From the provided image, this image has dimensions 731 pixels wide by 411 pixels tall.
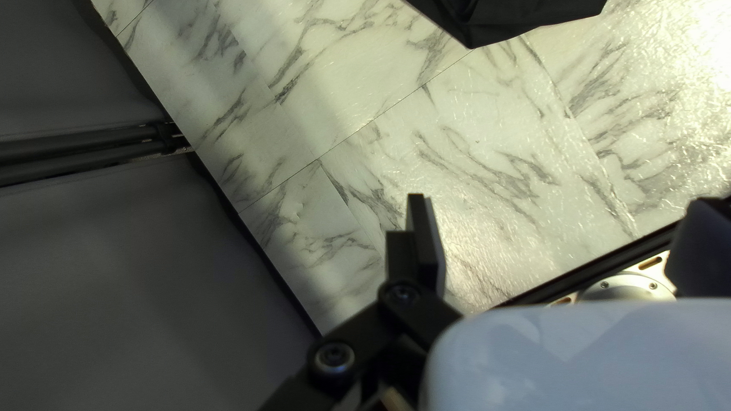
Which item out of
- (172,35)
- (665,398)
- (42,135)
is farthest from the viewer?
(172,35)

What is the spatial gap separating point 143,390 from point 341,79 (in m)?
0.425

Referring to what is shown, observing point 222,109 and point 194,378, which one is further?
point 222,109

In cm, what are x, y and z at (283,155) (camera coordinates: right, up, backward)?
(-11.6, 7.1, -62.0)

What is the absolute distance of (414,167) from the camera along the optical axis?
22.82 inches

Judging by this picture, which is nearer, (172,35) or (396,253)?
(396,253)

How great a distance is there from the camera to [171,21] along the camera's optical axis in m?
0.610

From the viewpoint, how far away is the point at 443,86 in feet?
1.791

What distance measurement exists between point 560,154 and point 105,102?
0.592 metres

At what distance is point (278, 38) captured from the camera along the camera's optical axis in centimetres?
58.1

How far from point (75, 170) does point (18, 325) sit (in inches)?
7.65

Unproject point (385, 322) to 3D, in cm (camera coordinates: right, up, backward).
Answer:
(0.5, -2.7, -10.0)

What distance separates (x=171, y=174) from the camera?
613mm

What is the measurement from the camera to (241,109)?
0.618 meters

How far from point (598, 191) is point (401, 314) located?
520 millimetres

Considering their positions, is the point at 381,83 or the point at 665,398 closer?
the point at 665,398

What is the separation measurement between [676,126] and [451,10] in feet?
0.959

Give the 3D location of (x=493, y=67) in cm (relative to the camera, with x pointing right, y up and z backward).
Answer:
(15.6, 16.7, -52.7)

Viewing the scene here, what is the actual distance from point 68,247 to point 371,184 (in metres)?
0.356

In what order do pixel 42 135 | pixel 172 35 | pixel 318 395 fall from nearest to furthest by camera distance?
pixel 318 395 < pixel 42 135 < pixel 172 35

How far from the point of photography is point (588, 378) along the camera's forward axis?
0.064m

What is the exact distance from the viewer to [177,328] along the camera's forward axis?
49.3 centimetres

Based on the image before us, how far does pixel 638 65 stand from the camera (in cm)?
48.9
